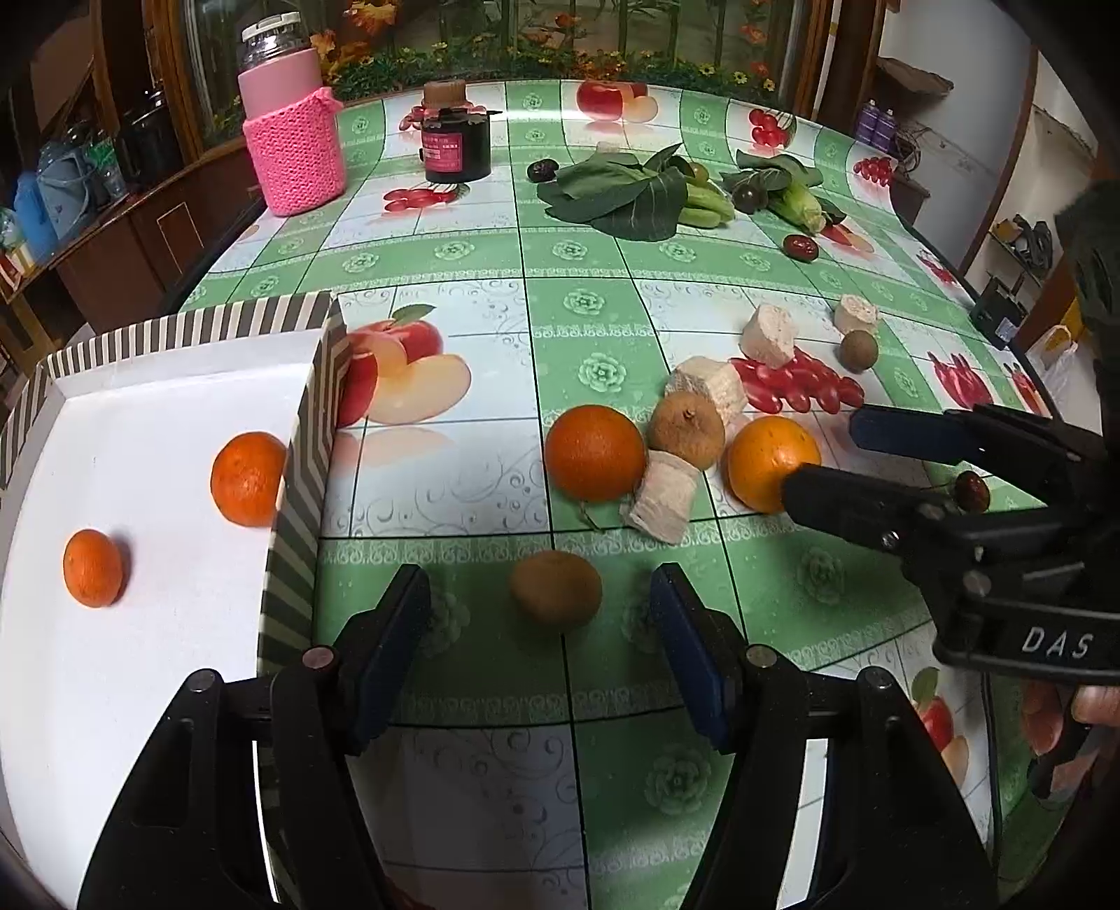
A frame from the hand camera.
closer to camera (the white tray vs the black jar near x=455, y=144) = the white tray
depth reading for the small brown fruit near x=555, y=589 = 0.11 metres
closer one (the pink-sleeved jar near x=294, y=141, the brown pear-like fruit near x=686, y=428) = the brown pear-like fruit
